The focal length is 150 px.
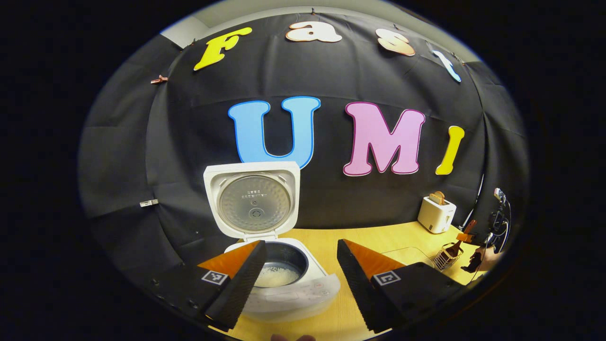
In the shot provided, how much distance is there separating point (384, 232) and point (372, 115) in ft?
1.99

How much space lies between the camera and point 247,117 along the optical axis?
0.49m

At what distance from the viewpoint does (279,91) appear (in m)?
0.46

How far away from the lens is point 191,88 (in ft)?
1.46

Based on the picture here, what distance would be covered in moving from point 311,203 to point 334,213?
0.403 ft

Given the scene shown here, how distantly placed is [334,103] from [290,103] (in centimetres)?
15.0

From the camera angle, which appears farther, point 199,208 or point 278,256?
point 199,208

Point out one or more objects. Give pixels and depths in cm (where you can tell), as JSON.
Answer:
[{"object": "white toaster", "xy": [436, 214]}, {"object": "wire chopstick holder", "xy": [445, 257]}, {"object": "wooden table", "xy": [326, 241], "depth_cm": 60.7}, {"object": "wooden spoon", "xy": [458, 244]}, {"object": "rice cooker", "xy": [284, 279], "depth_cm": 35.0}, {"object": "clear container", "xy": [407, 253]}]

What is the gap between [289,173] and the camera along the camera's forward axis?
37.8 centimetres

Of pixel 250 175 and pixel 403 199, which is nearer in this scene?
pixel 250 175

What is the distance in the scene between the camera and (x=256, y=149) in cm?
53.3

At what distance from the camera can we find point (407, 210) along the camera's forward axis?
0.61m

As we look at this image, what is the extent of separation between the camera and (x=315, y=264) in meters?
0.31

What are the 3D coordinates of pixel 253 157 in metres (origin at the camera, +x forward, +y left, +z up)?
(0.542, 0.184, 0.068)

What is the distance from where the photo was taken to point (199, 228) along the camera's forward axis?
2.017 ft

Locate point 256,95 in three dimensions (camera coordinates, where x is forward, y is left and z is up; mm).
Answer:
(466, 167, 323)

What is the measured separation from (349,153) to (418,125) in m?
0.34
